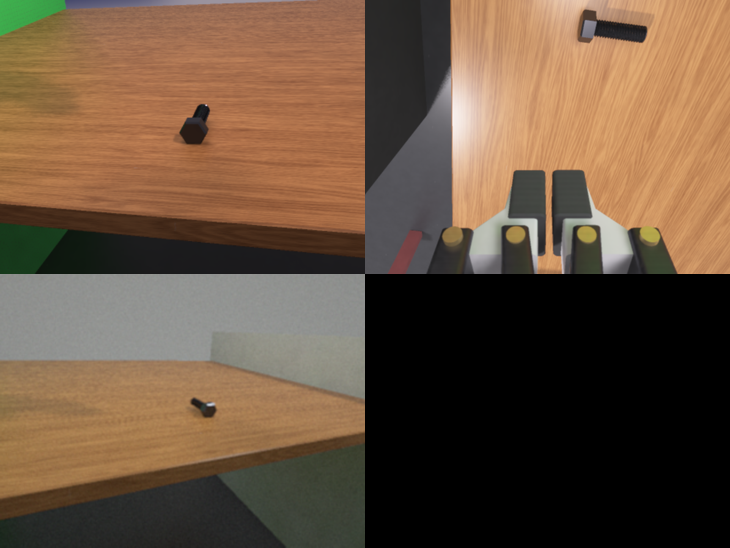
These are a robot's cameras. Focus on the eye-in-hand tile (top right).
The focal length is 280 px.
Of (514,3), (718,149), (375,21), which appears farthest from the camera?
(375,21)

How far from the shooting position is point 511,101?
391mm

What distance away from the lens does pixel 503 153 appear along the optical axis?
0.436 m

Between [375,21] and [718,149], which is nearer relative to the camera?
[718,149]

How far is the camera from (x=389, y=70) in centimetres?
83.9

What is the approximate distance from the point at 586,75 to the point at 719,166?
27.7 cm

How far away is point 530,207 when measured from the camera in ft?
0.246

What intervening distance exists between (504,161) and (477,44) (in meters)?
0.184

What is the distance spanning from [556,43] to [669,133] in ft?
0.717

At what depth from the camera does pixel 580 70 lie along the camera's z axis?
36.9cm

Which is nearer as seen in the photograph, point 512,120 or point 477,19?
point 477,19

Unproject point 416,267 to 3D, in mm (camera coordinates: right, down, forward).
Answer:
(-868, 861, 1808)

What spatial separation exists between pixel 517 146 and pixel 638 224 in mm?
282

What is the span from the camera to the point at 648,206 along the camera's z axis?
0.500 m

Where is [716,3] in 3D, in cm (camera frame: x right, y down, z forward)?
(19.8, -15.6, 33.0)

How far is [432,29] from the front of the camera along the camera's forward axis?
104.5 cm

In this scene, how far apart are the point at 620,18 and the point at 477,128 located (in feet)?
0.806

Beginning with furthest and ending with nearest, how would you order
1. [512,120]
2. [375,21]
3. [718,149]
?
1. [375,21]
2. [718,149]
3. [512,120]

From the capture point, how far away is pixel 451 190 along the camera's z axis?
1.464 metres

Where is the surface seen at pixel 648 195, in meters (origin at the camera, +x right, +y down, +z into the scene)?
(0.176, 0.102, 0.487)

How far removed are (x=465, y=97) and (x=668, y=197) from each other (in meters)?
0.380

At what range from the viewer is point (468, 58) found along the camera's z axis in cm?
35.9
